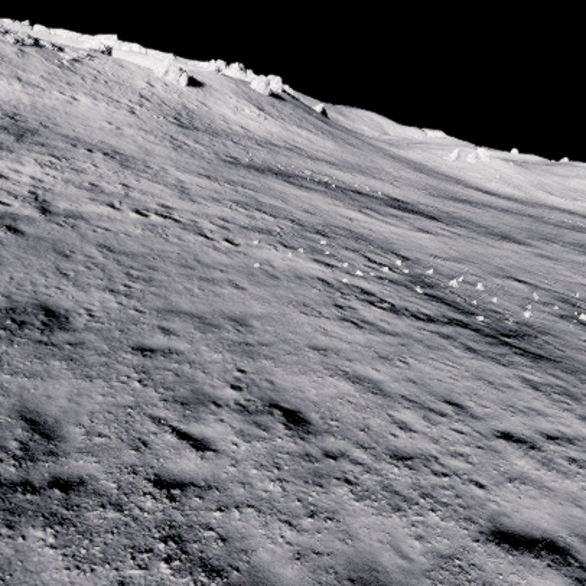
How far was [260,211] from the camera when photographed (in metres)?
24.8

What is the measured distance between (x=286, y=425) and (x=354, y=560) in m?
3.03

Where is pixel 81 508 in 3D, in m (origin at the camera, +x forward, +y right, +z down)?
(5.87, -2.73, 2.82)

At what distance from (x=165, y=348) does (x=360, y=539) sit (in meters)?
6.02

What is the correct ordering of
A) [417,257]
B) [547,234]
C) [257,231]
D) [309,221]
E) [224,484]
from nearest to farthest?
[224,484] → [257,231] → [417,257] → [309,221] → [547,234]

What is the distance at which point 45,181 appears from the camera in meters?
21.1

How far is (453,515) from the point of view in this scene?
6.90 metres

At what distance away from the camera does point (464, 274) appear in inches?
866

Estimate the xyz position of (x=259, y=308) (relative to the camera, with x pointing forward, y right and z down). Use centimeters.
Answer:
(1340, -94, 51)

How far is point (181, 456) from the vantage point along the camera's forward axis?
7123 millimetres

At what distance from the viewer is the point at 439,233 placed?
31048 millimetres

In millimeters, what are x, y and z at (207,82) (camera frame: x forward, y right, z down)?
(69535, -11435, -28136)

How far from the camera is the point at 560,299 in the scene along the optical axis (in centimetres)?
2167

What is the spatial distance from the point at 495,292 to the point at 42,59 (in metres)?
50.7

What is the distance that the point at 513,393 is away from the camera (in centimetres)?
1134

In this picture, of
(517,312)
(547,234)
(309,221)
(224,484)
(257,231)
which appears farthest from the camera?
(547,234)

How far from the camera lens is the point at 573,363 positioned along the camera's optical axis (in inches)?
557

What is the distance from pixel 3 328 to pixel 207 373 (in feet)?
13.7

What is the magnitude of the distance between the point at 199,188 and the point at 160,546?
22874mm

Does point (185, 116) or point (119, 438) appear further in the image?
point (185, 116)

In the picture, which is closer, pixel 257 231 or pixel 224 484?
pixel 224 484

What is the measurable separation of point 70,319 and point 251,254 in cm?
818

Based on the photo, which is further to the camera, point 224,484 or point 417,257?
point 417,257
